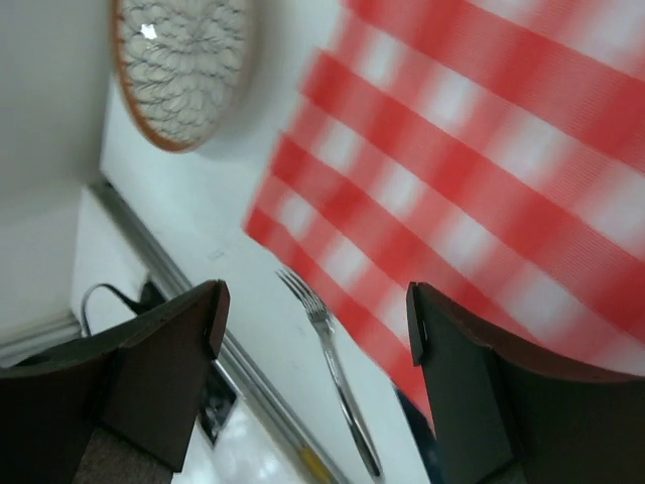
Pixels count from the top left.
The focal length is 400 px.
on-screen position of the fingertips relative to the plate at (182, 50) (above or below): below
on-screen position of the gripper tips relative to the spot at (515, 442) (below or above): above
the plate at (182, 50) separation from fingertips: 33.1 cm
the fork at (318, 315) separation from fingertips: 19.2 cm
